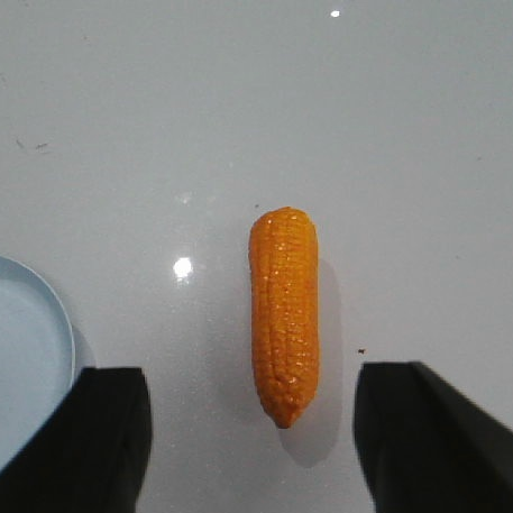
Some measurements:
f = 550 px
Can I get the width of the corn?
3.8 cm
